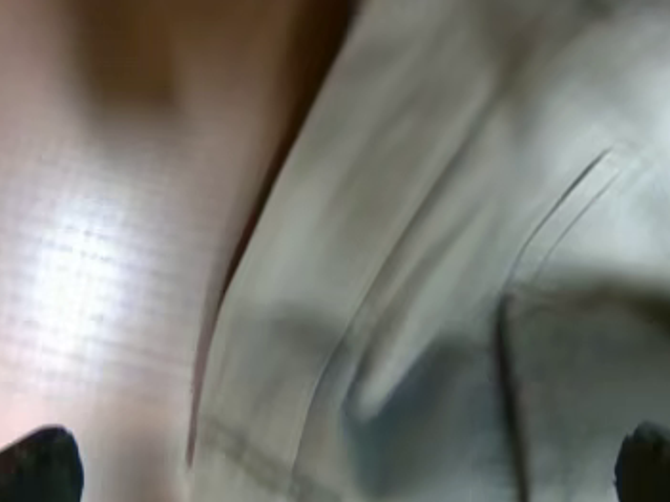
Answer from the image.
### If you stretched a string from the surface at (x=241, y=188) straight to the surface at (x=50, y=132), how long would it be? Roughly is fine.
Around 52 mm.

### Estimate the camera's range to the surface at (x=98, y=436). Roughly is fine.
Around 201 mm.

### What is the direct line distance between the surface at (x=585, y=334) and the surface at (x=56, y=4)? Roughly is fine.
Around 187 mm.

